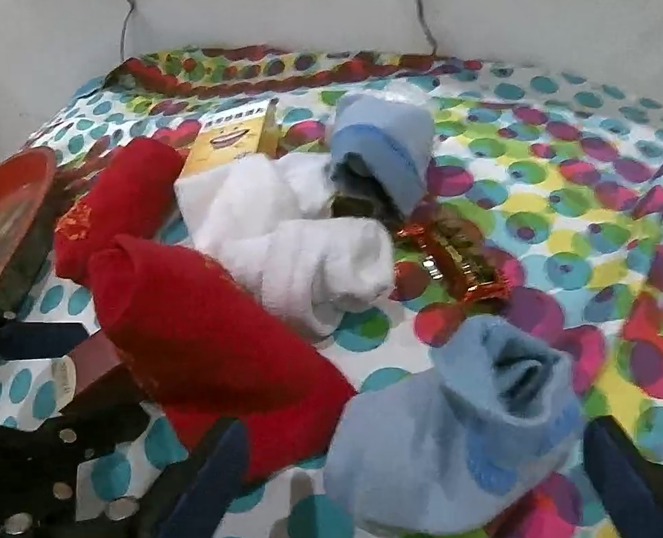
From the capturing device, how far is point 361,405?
129 millimetres

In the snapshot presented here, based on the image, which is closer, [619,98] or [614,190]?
[614,190]

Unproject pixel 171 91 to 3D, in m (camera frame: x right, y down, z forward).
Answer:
(-0.191, -0.202, 0.434)

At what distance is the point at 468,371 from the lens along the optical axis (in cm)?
8.4

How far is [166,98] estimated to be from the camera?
0.424m

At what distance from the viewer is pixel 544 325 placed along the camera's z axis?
6.35 inches

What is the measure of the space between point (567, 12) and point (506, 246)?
234 mm

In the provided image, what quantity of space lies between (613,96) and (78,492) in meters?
0.448

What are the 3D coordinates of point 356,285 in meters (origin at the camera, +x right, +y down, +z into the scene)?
(0.009, 0.006, 0.160)

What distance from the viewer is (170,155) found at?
245 mm

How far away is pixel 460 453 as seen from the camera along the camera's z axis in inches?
3.31

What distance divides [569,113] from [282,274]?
0.249 m

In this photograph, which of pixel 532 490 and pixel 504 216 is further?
pixel 504 216

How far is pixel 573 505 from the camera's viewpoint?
0.112 m

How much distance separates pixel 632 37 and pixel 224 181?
0.329 meters

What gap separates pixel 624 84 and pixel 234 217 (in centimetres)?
33.2

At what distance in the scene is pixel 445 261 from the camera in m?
0.177

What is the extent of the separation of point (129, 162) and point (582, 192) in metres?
0.272

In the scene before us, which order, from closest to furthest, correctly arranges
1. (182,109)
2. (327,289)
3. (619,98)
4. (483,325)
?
(483,325) → (327,289) → (619,98) → (182,109)

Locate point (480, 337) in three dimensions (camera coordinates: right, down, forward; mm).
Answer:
(33, 15, 91)

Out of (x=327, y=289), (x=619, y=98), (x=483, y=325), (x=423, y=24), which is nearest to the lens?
(x=483, y=325)

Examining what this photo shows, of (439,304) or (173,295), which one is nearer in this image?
(173,295)

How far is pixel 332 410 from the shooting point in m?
0.146
